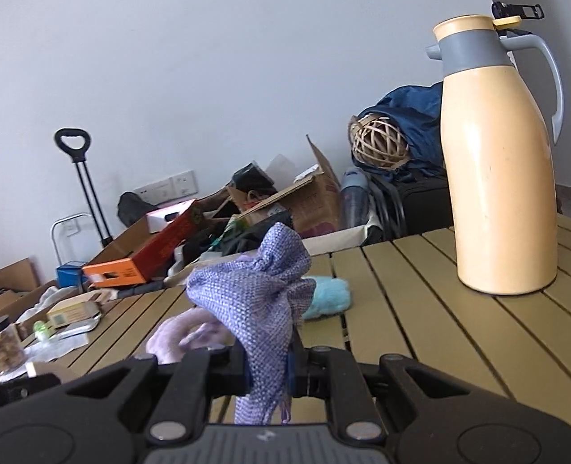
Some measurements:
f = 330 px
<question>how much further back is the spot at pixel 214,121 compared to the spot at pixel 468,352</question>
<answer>Roughly 35.0 in farther from the camera.</answer>
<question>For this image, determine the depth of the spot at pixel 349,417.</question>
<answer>Estimated at 2.3 in.</answer>
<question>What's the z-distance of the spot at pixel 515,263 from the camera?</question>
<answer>Around 11.7 in.</answer>
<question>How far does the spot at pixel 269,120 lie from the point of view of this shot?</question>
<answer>Maybe 44.5 in.</answer>
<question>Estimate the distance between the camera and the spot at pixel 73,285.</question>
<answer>That's 44.5 in.</answer>
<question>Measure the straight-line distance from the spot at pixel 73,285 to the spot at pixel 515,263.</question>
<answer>Roughly 54.8 in in a straight line.</answer>
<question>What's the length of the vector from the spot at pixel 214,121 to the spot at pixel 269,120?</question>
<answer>About 7.9 in apart.</answer>
